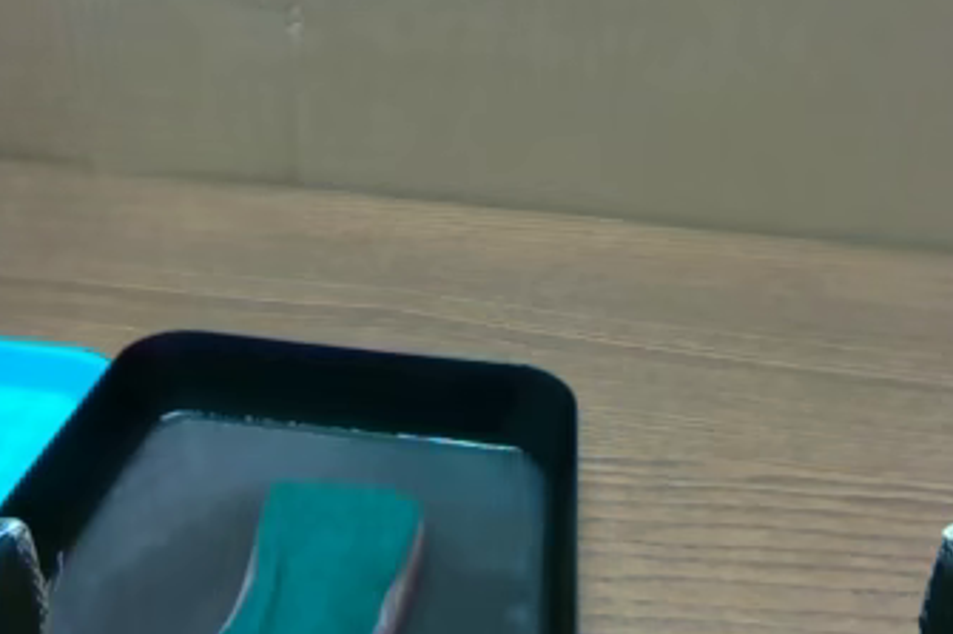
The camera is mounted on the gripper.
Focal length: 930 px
> If the camera rolled a half turn around its lens axis, which side of the image would the black tray seen at column 197, row 385 be on, left or right?
1) left 2) right
2
> Is the black tray seen at column 197, row 385 most distant from the left or right edge of the photo?
1) left 2) right
2
